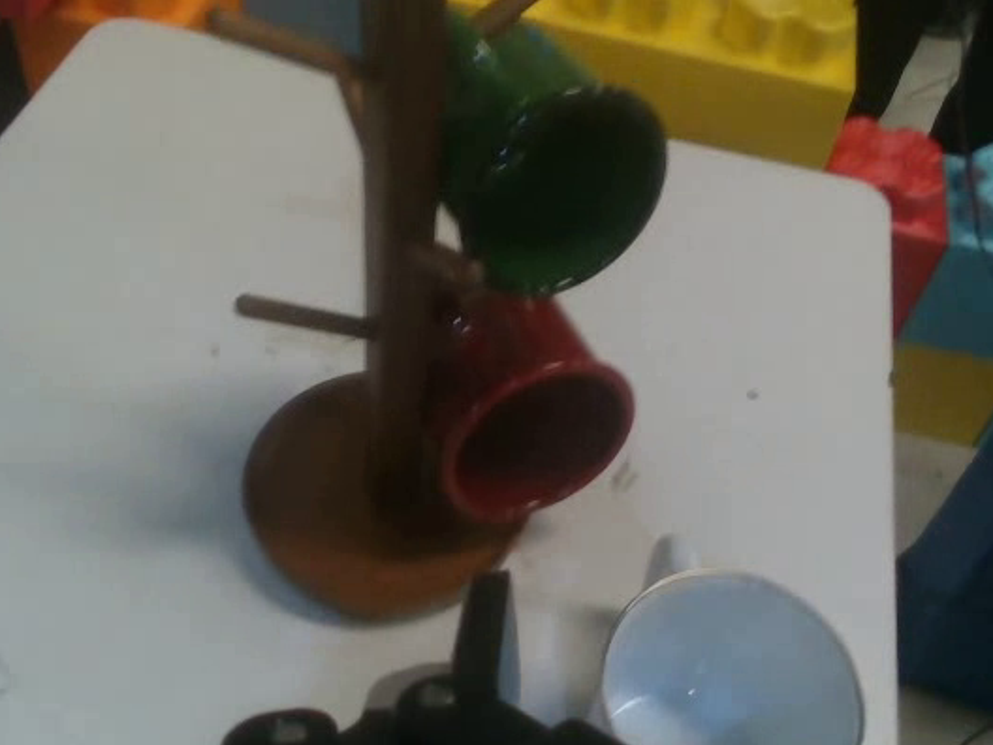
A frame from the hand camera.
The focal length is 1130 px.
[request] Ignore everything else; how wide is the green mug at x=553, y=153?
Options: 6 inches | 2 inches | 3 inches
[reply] 3 inches
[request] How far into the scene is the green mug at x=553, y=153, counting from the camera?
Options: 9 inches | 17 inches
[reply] 17 inches
